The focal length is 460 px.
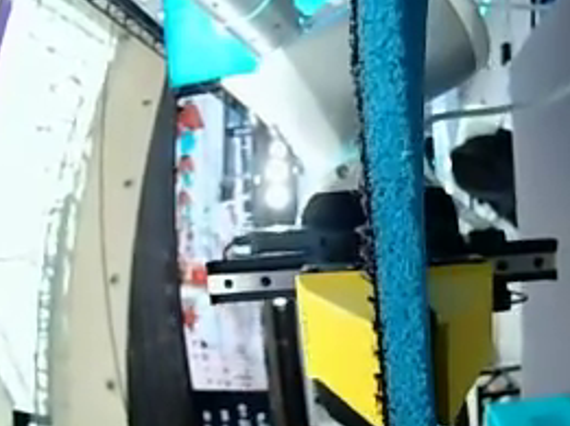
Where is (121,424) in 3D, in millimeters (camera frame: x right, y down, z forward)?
(-2164, 2421, 5002)

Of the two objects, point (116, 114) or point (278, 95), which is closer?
point (278, 95)

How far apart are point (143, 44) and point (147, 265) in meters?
2.89

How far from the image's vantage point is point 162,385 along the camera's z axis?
5.56 metres

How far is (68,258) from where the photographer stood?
5.15 m

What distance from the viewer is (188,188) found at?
6180 mm

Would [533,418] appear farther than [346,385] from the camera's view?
Yes

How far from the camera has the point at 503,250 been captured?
0.16 metres

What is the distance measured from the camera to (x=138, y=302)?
18.183 feet

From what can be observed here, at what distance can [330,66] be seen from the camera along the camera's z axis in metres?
0.30

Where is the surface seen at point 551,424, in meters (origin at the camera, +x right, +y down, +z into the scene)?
(0.344, 0.289, 0.498)

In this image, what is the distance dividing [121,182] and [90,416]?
9.229 feet

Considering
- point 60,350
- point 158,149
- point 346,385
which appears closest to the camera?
point 346,385

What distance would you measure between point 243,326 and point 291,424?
140.1 centimetres

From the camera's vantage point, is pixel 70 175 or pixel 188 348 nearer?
pixel 70 175

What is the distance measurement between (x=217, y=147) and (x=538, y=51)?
571.9 cm

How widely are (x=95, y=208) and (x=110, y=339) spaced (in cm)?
154.6

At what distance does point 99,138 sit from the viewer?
552.3cm

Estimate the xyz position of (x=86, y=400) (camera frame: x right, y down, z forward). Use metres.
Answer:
(-2.561, 2.101, 4.937)

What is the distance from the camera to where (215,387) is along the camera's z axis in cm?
575.2

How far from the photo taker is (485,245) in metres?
0.16

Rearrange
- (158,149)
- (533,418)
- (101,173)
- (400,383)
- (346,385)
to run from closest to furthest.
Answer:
1. (400,383)
2. (346,385)
3. (533,418)
4. (101,173)
5. (158,149)

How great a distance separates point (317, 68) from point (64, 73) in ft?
18.40
